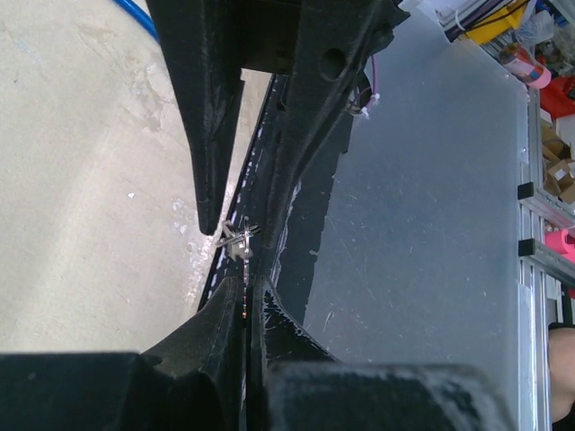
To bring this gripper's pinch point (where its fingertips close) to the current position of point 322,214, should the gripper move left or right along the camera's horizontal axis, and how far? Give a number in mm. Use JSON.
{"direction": "right", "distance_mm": 55}

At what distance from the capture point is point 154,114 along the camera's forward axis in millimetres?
392

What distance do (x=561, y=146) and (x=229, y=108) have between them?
2.939 m

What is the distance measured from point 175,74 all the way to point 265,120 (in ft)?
1.138

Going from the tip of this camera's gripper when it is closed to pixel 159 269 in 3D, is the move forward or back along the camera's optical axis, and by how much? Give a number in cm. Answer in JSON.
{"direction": "forward", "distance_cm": 20.9}

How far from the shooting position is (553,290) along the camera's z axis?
688 mm

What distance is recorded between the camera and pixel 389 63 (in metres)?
0.613

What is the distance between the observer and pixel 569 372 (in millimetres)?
634

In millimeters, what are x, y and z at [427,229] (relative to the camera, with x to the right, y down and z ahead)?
(200, 20, 563)

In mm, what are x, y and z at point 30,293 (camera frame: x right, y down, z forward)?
(-206, 62, 297)

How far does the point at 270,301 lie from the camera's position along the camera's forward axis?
113 mm

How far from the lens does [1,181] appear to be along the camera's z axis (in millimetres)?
305

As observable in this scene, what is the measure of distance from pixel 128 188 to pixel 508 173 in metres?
0.664

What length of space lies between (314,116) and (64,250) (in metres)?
0.286

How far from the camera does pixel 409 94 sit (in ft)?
2.032

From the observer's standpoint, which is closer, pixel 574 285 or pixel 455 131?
pixel 455 131

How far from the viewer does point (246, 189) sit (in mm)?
426

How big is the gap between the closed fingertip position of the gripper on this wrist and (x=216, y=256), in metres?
0.251

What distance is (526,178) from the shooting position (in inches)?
29.12

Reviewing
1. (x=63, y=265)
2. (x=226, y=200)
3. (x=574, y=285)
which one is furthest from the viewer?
(x=574, y=285)

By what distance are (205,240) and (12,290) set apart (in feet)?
0.553

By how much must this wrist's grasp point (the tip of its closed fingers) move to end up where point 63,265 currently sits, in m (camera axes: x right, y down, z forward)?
(-0.174, 0.015, 0.167)

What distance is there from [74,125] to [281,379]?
382mm

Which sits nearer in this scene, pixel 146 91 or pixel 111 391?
pixel 111 391

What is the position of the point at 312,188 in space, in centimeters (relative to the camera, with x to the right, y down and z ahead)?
(2.9, -3.3, 46.8)

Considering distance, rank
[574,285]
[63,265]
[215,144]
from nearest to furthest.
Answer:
[215,144]
[63,265]
[574,285]

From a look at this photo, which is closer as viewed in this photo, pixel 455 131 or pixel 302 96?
pixel 302 96
